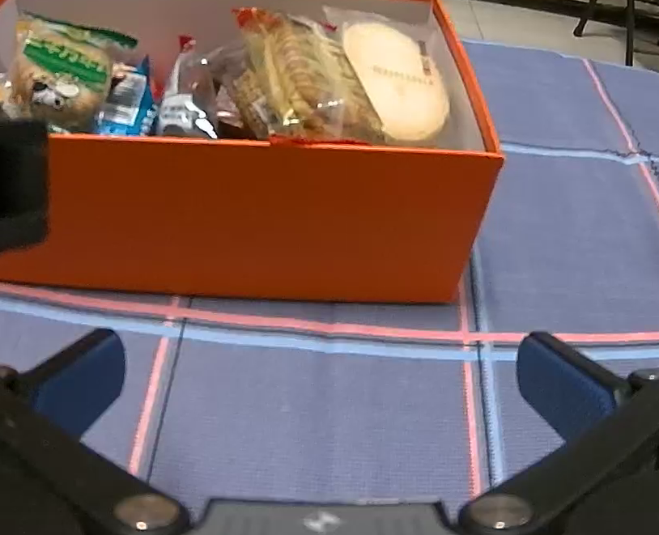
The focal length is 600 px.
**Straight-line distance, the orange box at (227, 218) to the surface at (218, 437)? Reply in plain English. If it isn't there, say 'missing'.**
About 9.7cm apart.

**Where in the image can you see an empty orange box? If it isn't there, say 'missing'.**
missing

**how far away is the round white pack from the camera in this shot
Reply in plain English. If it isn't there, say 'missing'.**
30.0cm or so.

